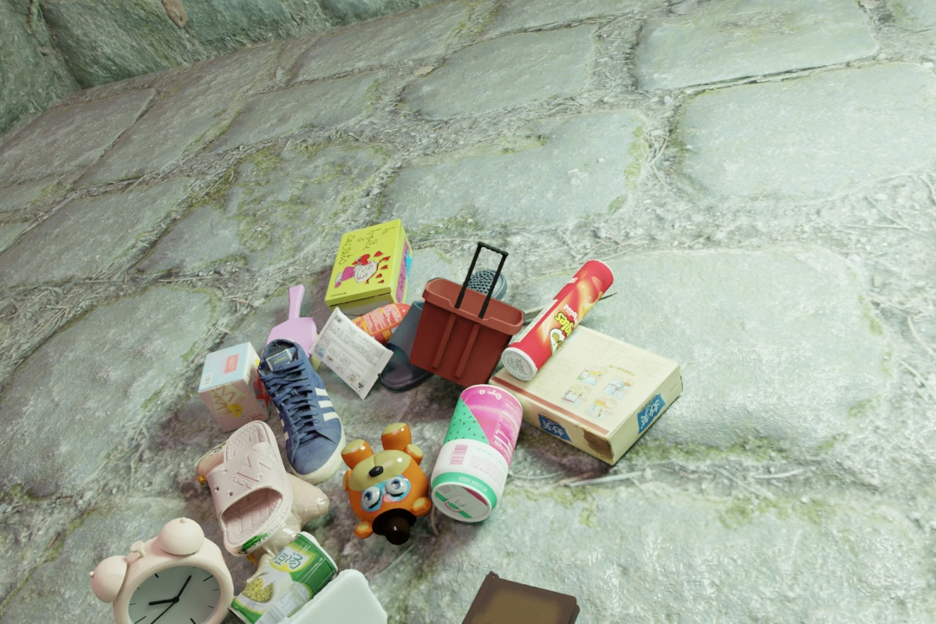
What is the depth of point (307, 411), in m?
1.117
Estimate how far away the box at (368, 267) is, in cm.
141.1
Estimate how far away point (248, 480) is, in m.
0.992
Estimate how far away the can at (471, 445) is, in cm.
100.4
